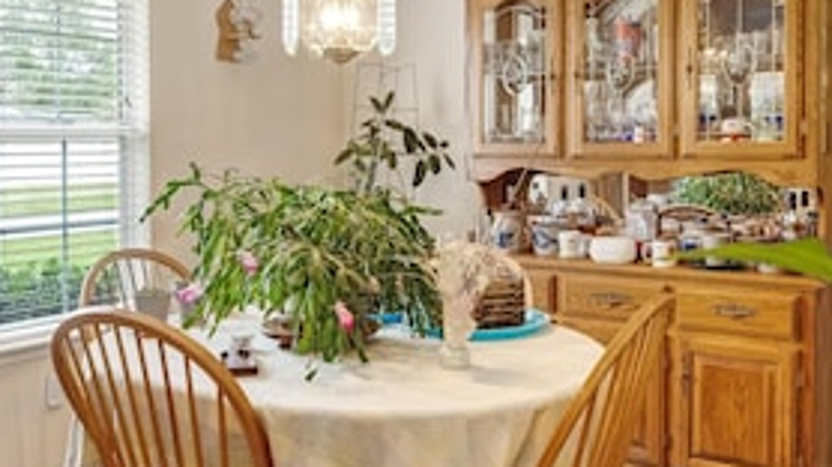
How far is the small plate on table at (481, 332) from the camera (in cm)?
245.7
